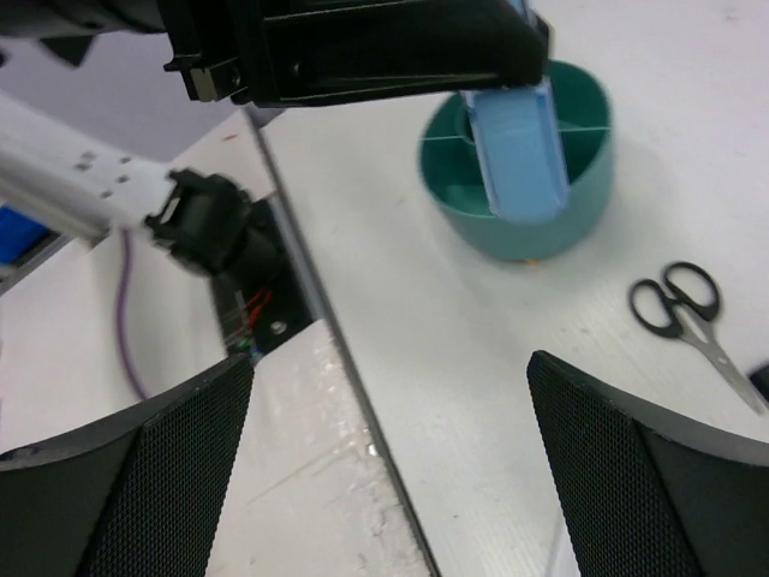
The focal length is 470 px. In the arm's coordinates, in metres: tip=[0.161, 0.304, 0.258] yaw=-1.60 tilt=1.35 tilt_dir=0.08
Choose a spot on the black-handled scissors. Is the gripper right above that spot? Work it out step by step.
Black-handled scissors: pixel (698, 313)
Where the gripper would land: (535, 449)
Gap right in the image ≈ 0.126 m
Gap up in the image ≈ 0.088 m
Image right, in the arm's axes = (cos(yaw), sin(yaw)) = (cos(-1.60), sin(-1.60)) = (-0.029, -1.000)
Image up, in the arm's axes = (-sin(yaw), cos(yaw)) = (1.000, -0.029)
Move = gap right × image right + gap up × image up = 0.126 × (-0.029, -1.000) + 0.088 × (1.000, -0.029) = (0.084, -0.129) m
Goal = tip + move = (0.161, 0.304) + (0.084, -0.129) = (0.245, 0.175) m
Distance to move = √(0.084² + (-0.129)²) = 0.154 m
Lined up (within 0.02 m)? 0.154 ≥ 0.02, so no
